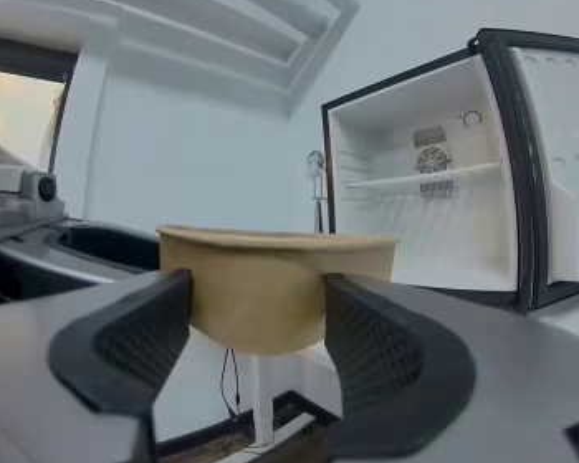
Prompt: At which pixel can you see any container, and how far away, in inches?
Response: (x=270, y=278), 3.8 inches

